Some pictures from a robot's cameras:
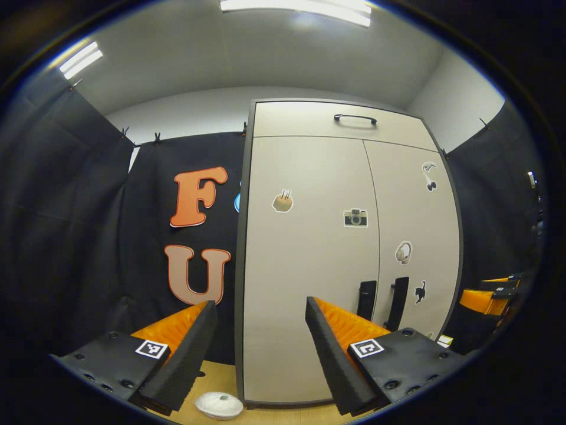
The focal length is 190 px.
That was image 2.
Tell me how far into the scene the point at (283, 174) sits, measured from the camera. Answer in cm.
37.7 cm.
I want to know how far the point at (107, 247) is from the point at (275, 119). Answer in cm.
90.1 cm.
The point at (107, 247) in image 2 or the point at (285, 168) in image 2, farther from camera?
The point at (107, 247) in image 2.
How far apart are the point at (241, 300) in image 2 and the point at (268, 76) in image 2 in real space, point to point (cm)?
235.2 cm.
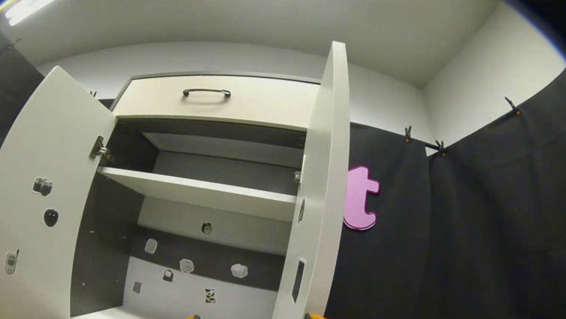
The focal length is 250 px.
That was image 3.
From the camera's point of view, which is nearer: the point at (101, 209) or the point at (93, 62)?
The point at (101, 209).
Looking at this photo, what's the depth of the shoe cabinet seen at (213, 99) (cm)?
53.4 cm.
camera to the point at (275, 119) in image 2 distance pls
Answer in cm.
42.6 cm.
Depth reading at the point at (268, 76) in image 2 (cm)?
162.4 cm.
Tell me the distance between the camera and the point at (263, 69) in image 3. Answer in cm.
199.5 cm.
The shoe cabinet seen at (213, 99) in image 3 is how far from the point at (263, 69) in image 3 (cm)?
164.1 cm.
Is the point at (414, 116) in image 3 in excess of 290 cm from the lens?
No.
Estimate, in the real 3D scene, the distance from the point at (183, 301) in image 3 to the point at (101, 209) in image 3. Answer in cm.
37.6 cm.
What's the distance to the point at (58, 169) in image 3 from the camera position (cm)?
31.0 cm.
